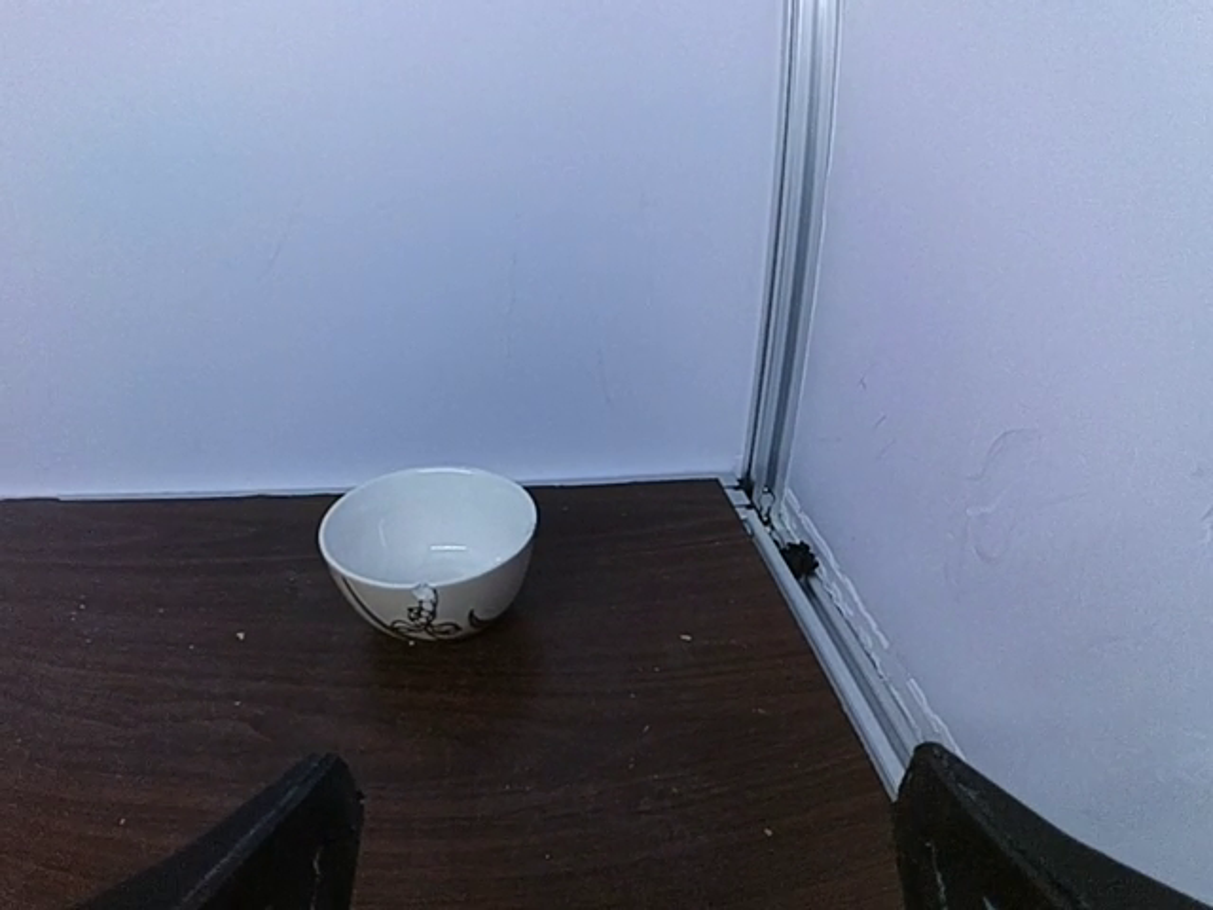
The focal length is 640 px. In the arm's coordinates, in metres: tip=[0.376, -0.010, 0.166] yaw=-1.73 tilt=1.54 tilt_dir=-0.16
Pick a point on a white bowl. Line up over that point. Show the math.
White bowl: pixel (427, 545)
Spot straight below the gripper: below the image
Gap right in the image ≈ -0.113 m
Gap up in the image ≈ 0.249 m
Image right, in the arm's axes = (cos(yaw), sin(yaw)) = (cos(-1.73), sin(-1.73)) = (-0.159, -0.987)
Image up, in the arm's axes = (-sin(yaw), cos(yaw)) = (0.987, -0.159)
Move = gap right × image right + gap up × image up = -0.113 × (-0.159, -0.987) + 0.249 × (0.987, -0.159) = (0.264, 0.072) m
New position = tip + move = (0.376, -0.010) + (0.264, 0.072) = (0.640, 0.062) m
Distance to move = √(0.264² + 0.072²) = 0.274 m
Lined up before the move (within 0.02 m)? 0.274 ≥ 0.02, so no
